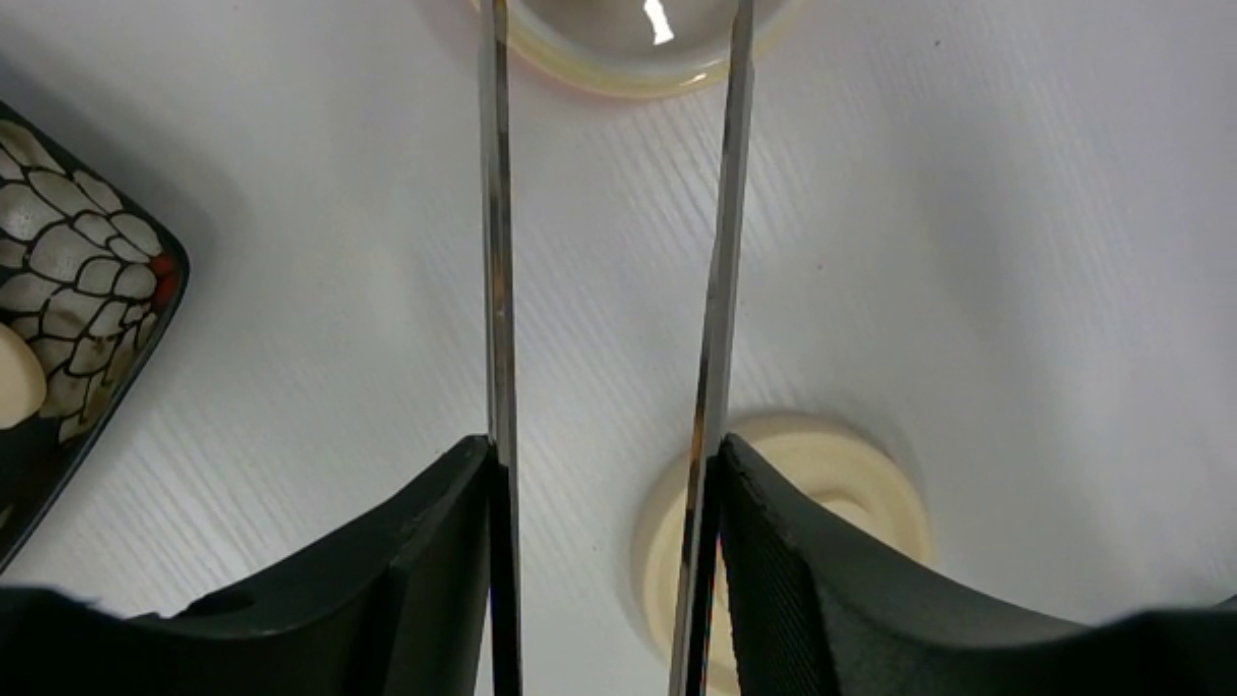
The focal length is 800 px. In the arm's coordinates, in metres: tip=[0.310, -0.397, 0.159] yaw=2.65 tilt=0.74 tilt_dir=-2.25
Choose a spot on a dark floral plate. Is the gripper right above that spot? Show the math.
Dark floral plate: at (45, 253)
Where the gripper would land: (539, 348)
Error right in the image ~ -0.154 m
Error up in the image ~ 0.036 m
Image right, in the arm's axes = (cos(yaw), sin(yaw)) = (cos(2.65), sin(2.65)) = (-0.882, 0.472)
Image up, in the arm's axes = (-sin(yaw), cos(yaw)) = (-0.472, -0.882)
Move = error right * image right + error up * image up = -0.154 * (-0.882, 0.472) + 0.036 * (-0.472, -0.882) = (0.119, -0.104) m
Goal = tip + move = (0.310, -0.397) + (0.119, -0.104) = (0.429, -0.501) m
Distance to move = sqrt(0.119**2 + (-0.104)**2) = 0.158 m
Lined up (within 0.02 m)? 0.158 >= 0.02, so no
